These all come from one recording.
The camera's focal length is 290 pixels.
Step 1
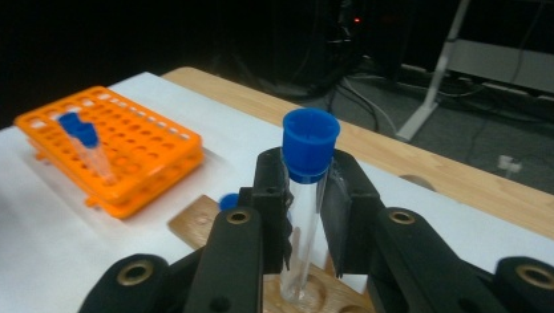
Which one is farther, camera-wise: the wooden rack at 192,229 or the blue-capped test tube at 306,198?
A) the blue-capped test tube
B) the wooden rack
B
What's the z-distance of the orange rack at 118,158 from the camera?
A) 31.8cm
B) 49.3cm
A
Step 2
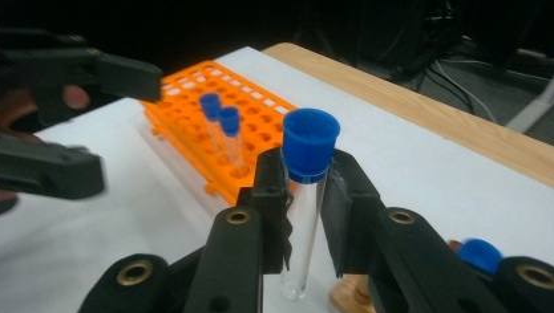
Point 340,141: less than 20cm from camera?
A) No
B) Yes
A
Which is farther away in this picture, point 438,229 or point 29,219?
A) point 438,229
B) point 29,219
B
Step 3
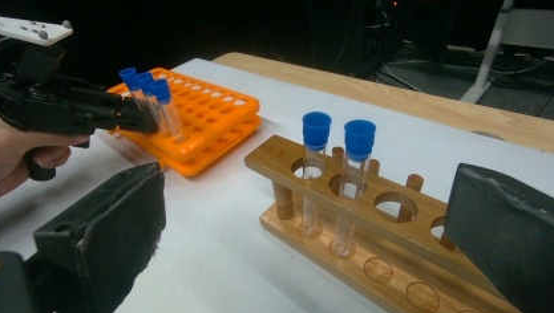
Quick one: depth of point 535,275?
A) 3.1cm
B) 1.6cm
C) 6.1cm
C
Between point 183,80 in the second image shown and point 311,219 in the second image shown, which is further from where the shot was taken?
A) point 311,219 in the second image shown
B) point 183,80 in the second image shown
B
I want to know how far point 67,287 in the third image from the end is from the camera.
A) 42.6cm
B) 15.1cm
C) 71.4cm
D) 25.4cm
D
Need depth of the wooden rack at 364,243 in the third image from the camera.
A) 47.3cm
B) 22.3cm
B
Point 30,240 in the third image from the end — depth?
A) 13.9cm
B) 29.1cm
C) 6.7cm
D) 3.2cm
B
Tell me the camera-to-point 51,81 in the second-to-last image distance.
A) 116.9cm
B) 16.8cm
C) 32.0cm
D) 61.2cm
B
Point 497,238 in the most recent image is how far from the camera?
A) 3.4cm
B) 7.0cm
B
